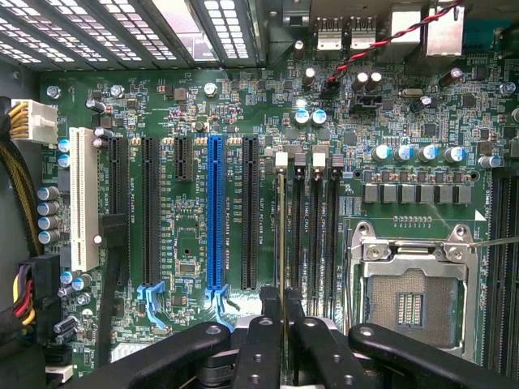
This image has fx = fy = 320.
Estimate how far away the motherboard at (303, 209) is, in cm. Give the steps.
Actual span ≈ 26.8 cm
Opposite edges: (59, 217), (491, 203)
Span in the image = √((491 - 59)² + (217 - 203)²) = 432 px
Distance from the camera = focal length · actual span / span in the image = 320 · 26.8 / 432 = 19.9 cm
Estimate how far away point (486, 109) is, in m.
0.183
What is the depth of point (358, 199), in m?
0.191
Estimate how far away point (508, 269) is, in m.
0.185
